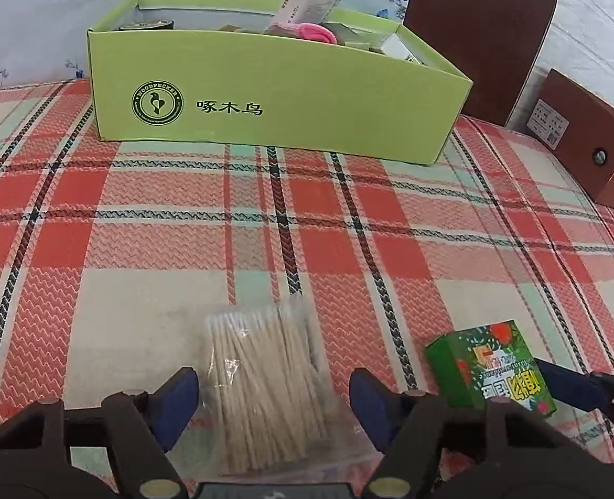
Q: Is pixel [12, 246] nearer to the point the photo was taken from than pixel [239, 156]? Return a boolean.
A: true
Q: Determine whether pixel [354, 261] is located at a distance greater than 40 cm from the camera. Return a boolean.
A: false
Q: Find out if pixel [534, 381] is farther than 30 cm from the camera
Return a boolean.
A: false
Q: Please determine how far apart pixel [452, 302] and pixel [194, 93] are. I need it in cm.
A: 21.7
